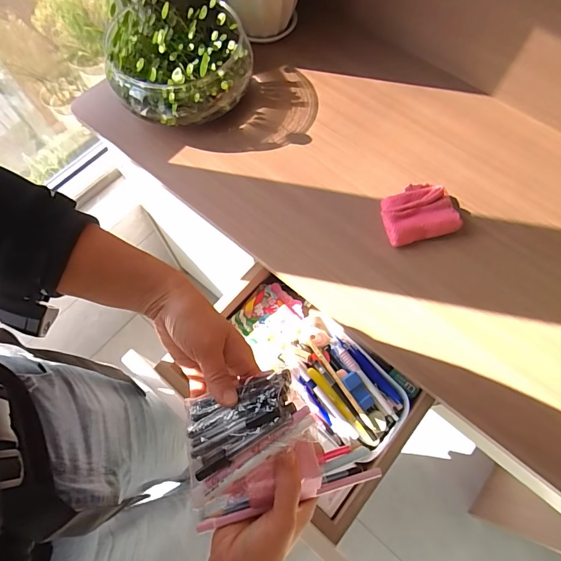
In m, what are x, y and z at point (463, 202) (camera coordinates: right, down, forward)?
(0.291, -0.124, 0.612)

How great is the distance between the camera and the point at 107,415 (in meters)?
0.451

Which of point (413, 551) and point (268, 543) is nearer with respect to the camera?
point (268, 543)

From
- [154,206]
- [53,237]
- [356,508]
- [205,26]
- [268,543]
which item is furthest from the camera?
[154,206]

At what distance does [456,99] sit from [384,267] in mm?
372

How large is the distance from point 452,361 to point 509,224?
0.239 metres

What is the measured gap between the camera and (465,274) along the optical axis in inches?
22.41

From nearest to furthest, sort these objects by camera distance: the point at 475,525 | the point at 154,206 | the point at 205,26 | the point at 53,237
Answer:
the point at 53,237 → the point at 205,26 → the point at 154,206 → the point at 475,525

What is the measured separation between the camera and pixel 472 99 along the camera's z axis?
2.280ft

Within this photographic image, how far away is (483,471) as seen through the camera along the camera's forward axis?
1.204 m

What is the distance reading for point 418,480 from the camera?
1.205 m

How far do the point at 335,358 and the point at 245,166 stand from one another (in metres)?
0.344

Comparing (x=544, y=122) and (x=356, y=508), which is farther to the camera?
(x=544, y=122)

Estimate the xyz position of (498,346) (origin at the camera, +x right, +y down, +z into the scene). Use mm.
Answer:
(295, 90, 521)

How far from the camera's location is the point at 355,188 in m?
0.619

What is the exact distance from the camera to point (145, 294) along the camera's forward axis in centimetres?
34.4

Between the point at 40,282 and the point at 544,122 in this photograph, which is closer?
the point at 40,282

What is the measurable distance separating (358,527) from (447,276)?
935 mm

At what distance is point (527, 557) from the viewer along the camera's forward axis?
1.127 meters

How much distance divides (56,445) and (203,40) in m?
0.623

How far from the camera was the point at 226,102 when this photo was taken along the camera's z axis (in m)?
0.626

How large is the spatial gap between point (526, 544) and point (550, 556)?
6.2 centimetres

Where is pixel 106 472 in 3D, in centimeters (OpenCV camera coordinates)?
(-18.6, 20.5, 41.2)
